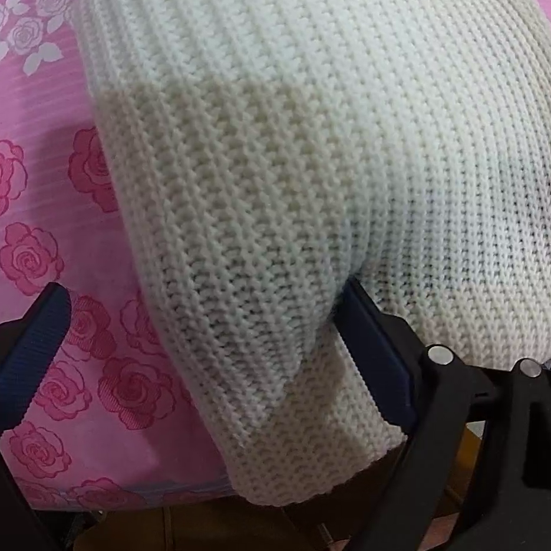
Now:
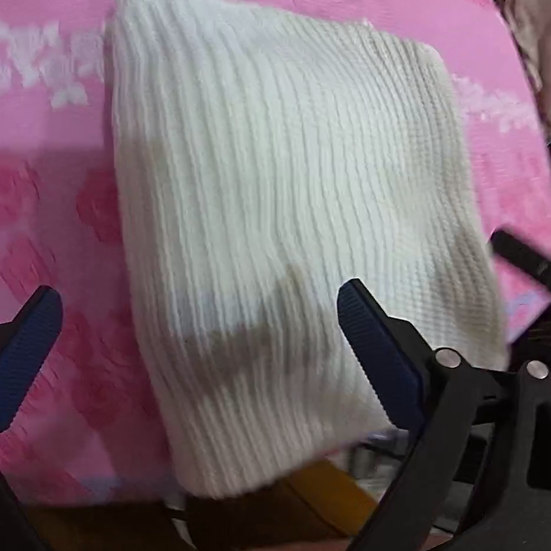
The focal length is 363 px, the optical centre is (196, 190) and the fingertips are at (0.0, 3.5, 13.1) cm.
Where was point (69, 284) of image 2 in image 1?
[76, 267]
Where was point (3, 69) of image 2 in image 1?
out of view
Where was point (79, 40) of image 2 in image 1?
out of view
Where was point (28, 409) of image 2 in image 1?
[57, 414]
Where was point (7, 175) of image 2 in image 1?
out of view
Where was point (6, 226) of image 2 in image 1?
out of view
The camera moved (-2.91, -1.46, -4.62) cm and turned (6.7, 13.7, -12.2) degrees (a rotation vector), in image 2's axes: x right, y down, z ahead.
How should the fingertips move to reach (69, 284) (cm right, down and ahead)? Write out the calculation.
Match in image 1: (76, 267)
Lens distortion: small
With the camera's turn undone = (76, 267) rotated by (-6.7, -13.7, 12.2) degrees = (-58, 283)
Disparity in x = -58 - 69 = -127 px
Pixels from centre = -58 - 196 = -254 px
Depth = (focal length * move right - pixels from centre * move ahead) / disparity = (363 * (-2.91) - (-254) * (-4.62)) / (-127) = (-1056.33 - 1173.48) / (-127) = -2229.81 / (-127) = 17.6 cm
Right of the camera: about -6.6 cm
Down from the camera: about 4.9 cm
Offset = (right, down, depth) - fingertips = (-6.6, 4.9, 17.6) - (0.0, 3.5, 13.1) = (-6.6, 1.4, 4.5) cm
Is that point where the fingertips would close? no
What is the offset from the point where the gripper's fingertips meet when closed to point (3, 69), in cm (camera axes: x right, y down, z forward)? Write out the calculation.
Match in image 1: out of view, so can't triangulate
Estimated depth: about 19.2 cm
Right of the camera: about -12.0 cm
Down from the camera: about -7.5 cm
Offset = (right, down, depth) - fingertips = (-12.0, -7.5, 19.2) - (0.0, 3.5, 13.1) = (-12.0, -11.0, 6.1) cm
Is that point where the fingertips would close? no
